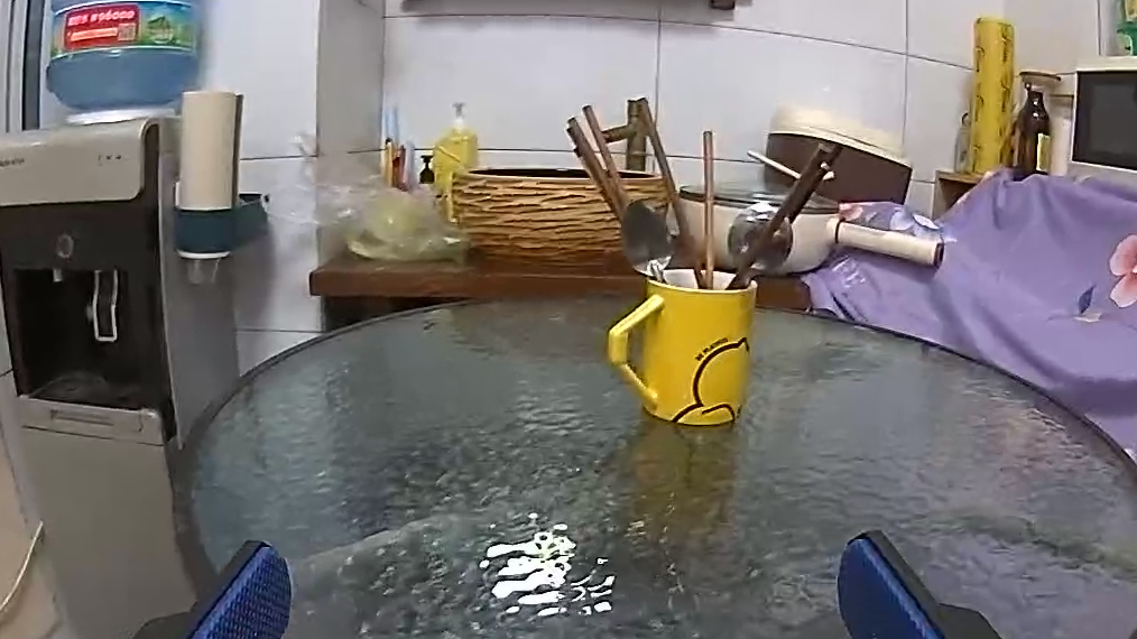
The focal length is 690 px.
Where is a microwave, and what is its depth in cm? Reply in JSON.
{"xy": [1112, 112], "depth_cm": 92.6}
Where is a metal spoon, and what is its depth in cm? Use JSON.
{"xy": [645, 229], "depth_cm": 50.3}
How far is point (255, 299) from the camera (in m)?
1.118
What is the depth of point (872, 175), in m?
1.224
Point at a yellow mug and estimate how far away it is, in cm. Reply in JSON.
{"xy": [694, 334], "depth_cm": 49.7}
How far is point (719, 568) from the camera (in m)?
0.337
